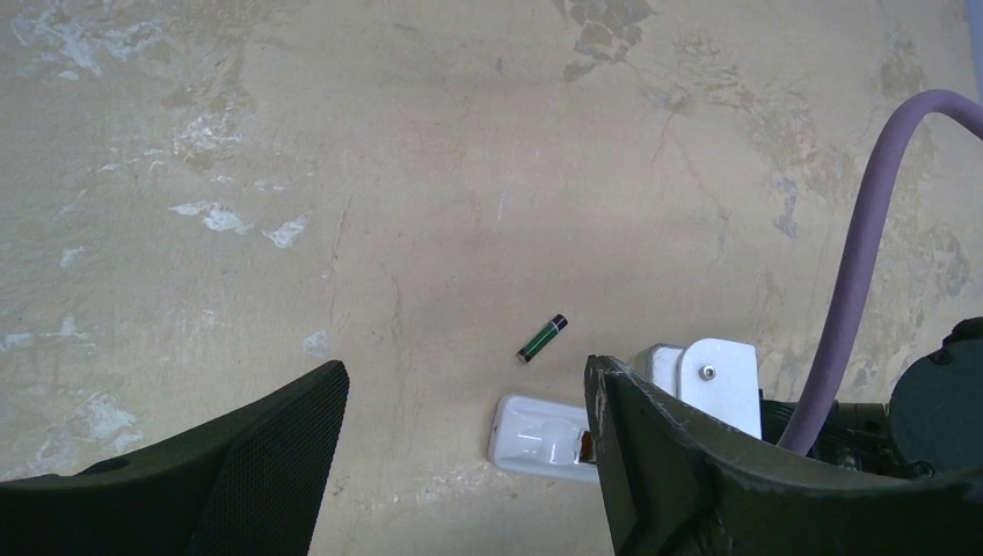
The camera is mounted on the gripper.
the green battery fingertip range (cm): 21
